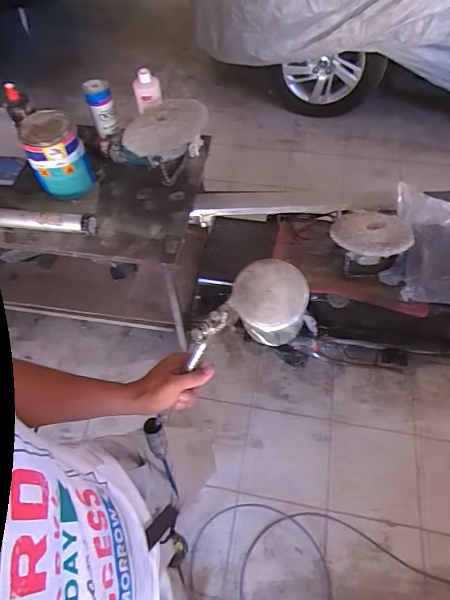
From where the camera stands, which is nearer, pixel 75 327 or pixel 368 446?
pixel 368 446

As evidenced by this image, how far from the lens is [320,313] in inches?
56.17

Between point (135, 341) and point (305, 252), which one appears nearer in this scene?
point (305, 252)

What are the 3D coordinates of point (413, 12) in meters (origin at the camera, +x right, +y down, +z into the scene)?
(0.928, -1.414, 1.933)

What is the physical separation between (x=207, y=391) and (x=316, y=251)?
69.2cm

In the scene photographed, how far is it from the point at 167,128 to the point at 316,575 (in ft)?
4.78

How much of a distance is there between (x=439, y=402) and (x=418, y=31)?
183.8cm

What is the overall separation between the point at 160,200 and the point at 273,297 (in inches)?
38.85

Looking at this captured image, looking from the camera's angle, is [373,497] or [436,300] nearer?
[436,300]

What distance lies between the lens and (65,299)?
170.7 cm

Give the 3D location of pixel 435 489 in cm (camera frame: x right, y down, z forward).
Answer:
(74.4, 67.0, 138.7)

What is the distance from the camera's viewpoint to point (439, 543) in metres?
1.30

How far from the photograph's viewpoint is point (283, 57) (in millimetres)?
2228

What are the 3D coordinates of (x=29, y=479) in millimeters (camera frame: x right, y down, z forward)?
(-144, 132, 290)

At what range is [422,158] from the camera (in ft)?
7.80

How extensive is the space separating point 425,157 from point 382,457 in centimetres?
184.0

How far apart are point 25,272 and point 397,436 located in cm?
171.0

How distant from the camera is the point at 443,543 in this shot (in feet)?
4.26

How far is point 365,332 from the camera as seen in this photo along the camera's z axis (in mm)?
1513

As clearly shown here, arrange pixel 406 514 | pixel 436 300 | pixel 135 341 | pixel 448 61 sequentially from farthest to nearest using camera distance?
1. pixel 448 61
2. pixel 135 341
3. pixel 406 514
4. pixel 436 300

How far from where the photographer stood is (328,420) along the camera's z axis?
1522mm

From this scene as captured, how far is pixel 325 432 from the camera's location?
1499 mm

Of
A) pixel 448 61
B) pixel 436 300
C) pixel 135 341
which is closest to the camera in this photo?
pixel 436 300
